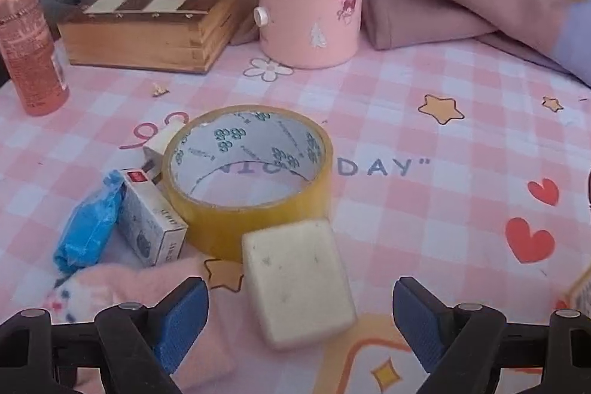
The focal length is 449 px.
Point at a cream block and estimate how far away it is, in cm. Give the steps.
Pixel: (297, 281)
Opposite edges: (279, 225), (312, 344)
Size in pixels = √((312 - 279)² + (344 - 225)²) = 123 px
Actual size ≈ 5.4 cm
Distance from the camera = focal length × actual size / size in pixels = 449 × 5.4 / 123 = 19.7 cm
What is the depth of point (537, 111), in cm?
33.0
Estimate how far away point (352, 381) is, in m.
0.192
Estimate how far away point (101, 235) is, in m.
0.217
